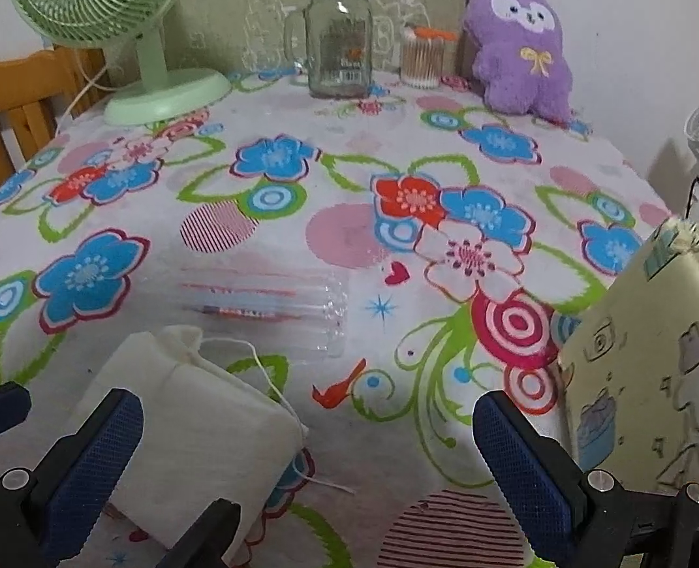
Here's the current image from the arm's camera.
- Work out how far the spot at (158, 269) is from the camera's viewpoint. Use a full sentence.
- The distance from the camera to the spot at (158, 269) is 8.7 inches.
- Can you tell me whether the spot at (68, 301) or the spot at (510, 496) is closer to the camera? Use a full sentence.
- Of the spot at (510, 496) and the spot at (68, 301), the one nearer the lens is the spot at (510, 496).
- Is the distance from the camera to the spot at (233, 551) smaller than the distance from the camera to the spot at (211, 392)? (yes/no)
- yes
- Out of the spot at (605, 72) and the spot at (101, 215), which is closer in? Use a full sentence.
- Measured from the camera, the closer of the spot at (605, 72) and the spot at (101, 215) is the spot at (101, 215).
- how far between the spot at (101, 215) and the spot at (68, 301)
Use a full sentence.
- Measured in 3D, the distance from the spot at (101, 215) to the spot at (68, 301) is 3.6 inches.
